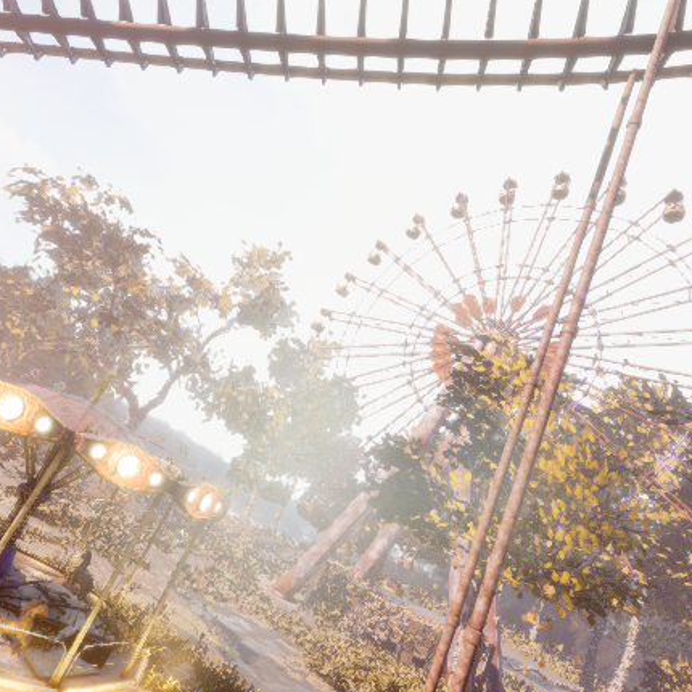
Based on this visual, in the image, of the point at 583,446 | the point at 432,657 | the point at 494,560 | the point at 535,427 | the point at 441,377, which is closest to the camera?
the point at 494,560

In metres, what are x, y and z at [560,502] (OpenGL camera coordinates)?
(8.96, -6.54, -22.42)

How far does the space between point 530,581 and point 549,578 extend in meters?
2.29

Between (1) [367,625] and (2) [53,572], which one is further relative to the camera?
(1) [367,625]

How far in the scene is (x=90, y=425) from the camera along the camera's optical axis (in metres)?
9.63

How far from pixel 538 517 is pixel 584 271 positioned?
19151mm

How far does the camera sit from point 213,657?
19.7 metres

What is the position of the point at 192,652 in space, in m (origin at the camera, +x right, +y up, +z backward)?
(-4.96, -9.78, -16.60)

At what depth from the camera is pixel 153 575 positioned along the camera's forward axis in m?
25.9

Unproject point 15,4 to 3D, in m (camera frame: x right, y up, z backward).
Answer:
(-7.68, 7.95, -11.27)

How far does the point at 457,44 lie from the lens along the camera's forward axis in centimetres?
1070

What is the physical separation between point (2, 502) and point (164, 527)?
2224 cm

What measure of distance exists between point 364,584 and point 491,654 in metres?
11.0

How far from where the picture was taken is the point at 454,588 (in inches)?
1429

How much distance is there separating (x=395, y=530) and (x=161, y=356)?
3180 centimetres

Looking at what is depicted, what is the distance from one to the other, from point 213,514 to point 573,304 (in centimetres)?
783

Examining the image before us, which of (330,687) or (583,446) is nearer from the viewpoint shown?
(330,687)

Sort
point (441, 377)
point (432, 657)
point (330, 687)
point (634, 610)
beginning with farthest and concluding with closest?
point (441, 377) → point (432, 657) → point (634, 610) → point (330, 687)

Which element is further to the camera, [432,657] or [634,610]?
[432,657]

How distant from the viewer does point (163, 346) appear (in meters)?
54.9

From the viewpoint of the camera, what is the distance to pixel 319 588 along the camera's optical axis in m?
43.1

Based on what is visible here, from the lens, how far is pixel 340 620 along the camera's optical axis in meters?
39.3

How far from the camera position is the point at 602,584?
23509 mm
